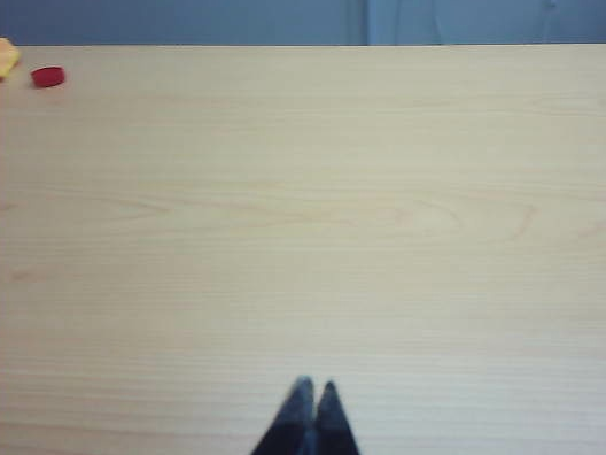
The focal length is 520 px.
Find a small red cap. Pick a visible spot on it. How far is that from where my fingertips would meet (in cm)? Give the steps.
Where the fingertips would meet: pixel (316, 401), depth ≈ 9.5 cm
Small red cap: pixel (48, 76), depth ≈ 57.7 cm
Ahead = object depth - fingertip depth = 57.7 - 9.5 = 48.2 cm
Right of the fingertips ≈ -34.2 cm
Down from the fingertips ≈ -16.5 cm
Total distance = √(ahead² + right² + down²) = √(48.2² + (-34.2)² + (-16.5)²) = 61.4 cm
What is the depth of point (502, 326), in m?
0.283
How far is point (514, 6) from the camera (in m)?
1.757
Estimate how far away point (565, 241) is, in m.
0.343
